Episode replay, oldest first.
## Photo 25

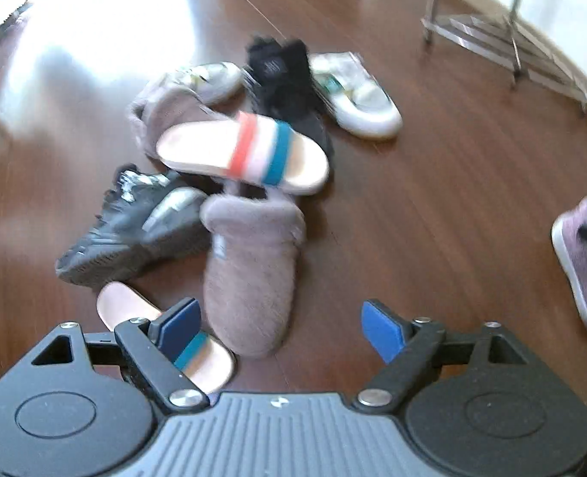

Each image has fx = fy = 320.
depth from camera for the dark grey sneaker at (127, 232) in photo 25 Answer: 15.5 inches from the camera.
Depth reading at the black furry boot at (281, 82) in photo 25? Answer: Approximately 17.7 inches.
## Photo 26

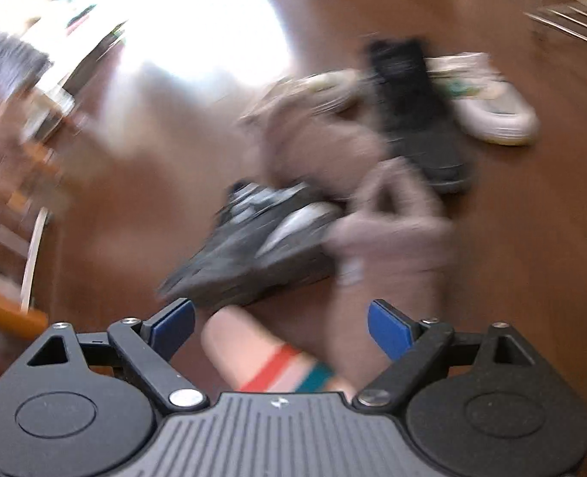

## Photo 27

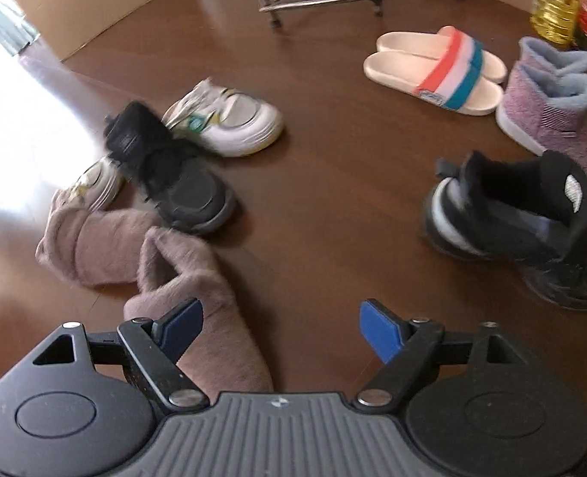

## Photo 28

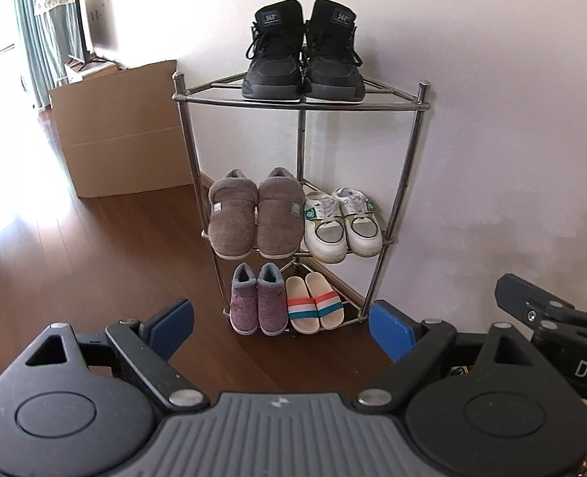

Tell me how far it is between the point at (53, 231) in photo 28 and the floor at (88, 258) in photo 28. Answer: Approximately 15.9 inches.
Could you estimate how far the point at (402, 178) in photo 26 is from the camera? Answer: Around 13.9 inches.
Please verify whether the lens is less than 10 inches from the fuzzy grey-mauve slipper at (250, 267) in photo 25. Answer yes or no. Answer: no
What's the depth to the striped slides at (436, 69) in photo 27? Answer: The striped slides at (436, 69) in photo 27 sits about 16.0 inches away.
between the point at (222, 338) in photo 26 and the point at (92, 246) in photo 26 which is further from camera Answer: Looks like the point at (92, 246) in photo 26.
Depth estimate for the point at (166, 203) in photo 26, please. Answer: About 25.8 inches from the camera.
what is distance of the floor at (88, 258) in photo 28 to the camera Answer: It's roughly 51.9 inches from the lens.
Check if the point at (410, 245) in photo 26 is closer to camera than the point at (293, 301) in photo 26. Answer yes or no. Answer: yes
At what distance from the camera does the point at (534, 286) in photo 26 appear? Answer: About 12.2 inches.
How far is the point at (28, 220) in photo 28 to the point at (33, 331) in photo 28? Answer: About 34.2 inches.
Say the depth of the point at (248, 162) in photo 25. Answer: The depth is 15.2 inches.
